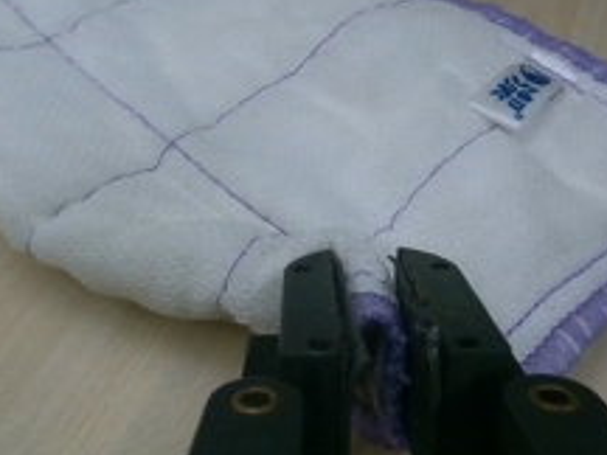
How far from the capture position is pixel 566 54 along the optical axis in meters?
0.153

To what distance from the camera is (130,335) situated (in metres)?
0.119

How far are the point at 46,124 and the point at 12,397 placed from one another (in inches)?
2.13

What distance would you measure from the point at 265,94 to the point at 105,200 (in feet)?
0.146

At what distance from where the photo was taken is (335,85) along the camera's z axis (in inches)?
5.53

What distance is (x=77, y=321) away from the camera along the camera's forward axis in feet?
0.400

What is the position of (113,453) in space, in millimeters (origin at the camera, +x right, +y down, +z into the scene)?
(-34, 41, 108)

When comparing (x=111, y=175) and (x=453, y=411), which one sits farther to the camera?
(x=111, y=175)

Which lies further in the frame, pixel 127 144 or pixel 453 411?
pixel 127 144

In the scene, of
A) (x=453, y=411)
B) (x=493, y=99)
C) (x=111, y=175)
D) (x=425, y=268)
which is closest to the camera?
(x=453, y=411)

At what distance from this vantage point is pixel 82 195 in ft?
0.381

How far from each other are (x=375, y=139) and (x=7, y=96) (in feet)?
0.255

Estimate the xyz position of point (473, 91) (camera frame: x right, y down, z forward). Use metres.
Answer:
(0.039, -0.031, 0.141)

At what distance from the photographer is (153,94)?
0.440 feet

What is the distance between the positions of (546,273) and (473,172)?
26 millimetres

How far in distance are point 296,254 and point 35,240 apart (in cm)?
4.8

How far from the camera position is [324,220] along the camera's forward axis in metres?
0.117

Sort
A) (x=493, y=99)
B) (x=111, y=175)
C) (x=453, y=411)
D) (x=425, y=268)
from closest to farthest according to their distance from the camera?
(x=453, y=411) → (x=425, y=268) → (x=111, y=175) → (x=493, y=99)

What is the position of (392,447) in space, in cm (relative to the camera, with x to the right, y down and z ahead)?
(1.4, 3.6, 9.7)

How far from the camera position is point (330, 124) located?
0.133 meters

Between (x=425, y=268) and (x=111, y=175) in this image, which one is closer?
(x=425, y=268)

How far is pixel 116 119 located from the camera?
0.128 metres
